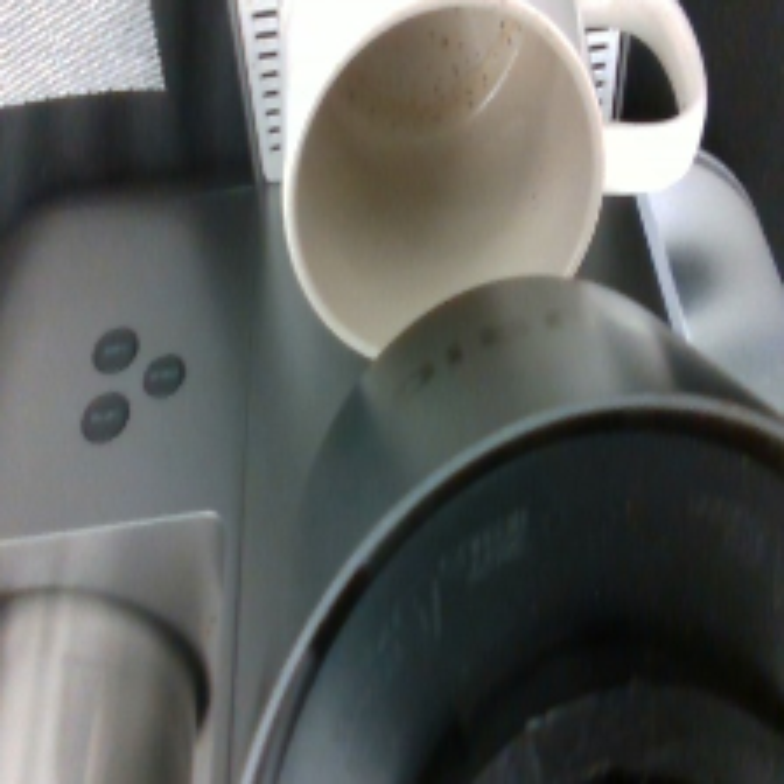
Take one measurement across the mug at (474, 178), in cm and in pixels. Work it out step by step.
True span ≈ 12.0 cm
Edges: (285, 178), (680, 178)
Apparent span = 680 − 285 = 395 px
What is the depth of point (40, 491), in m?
0.287
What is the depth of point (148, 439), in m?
0.295
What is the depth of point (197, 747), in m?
0.331
